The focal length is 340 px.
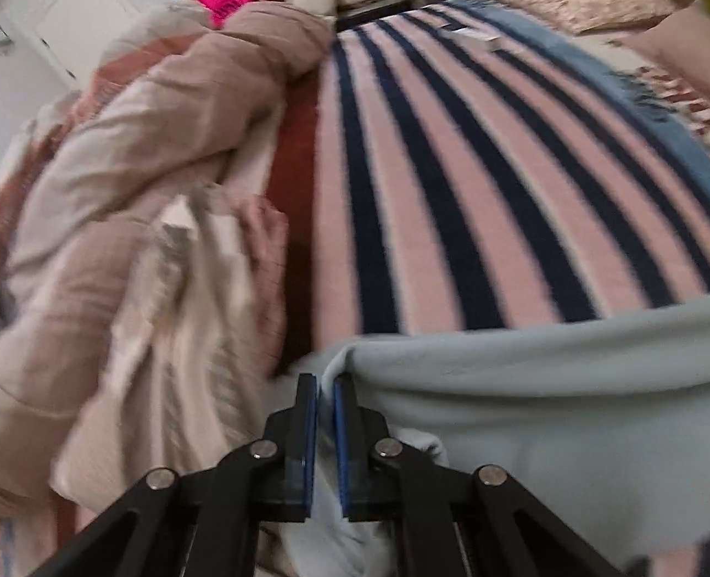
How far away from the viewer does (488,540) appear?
49mm

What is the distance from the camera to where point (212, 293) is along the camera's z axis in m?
0.187

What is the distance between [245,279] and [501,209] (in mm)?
208

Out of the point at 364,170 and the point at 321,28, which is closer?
the point at 364,170

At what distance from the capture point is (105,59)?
32.6 cm

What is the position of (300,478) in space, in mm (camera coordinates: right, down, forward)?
(-12, 44, 68)

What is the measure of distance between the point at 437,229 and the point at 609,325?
0.514ft

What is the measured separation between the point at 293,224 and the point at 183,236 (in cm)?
15.9

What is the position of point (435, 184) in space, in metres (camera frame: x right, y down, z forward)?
(0.077, -0.097, 0.300)

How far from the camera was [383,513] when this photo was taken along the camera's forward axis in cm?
6.4

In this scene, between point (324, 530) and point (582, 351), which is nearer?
point (324, 530)

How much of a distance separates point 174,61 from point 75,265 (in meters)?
0.324

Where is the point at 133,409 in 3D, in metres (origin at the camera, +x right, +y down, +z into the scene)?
(-0.116, 0.065, 0.141)

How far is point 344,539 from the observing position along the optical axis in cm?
14.0

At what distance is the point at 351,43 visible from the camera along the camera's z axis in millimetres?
669

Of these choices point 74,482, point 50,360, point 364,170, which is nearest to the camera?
point 74,482

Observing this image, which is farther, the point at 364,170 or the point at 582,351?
the point at 364,170

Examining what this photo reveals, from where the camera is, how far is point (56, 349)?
218 mm

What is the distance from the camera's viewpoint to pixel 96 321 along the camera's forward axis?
0.259m

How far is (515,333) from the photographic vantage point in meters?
0.190

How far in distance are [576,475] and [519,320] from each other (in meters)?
0.109

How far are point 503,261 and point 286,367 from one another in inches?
7.07

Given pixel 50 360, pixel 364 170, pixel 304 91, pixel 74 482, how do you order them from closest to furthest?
pixel 74 482 < pixel 50 360 < pixel 364 170 < pixel 304 91
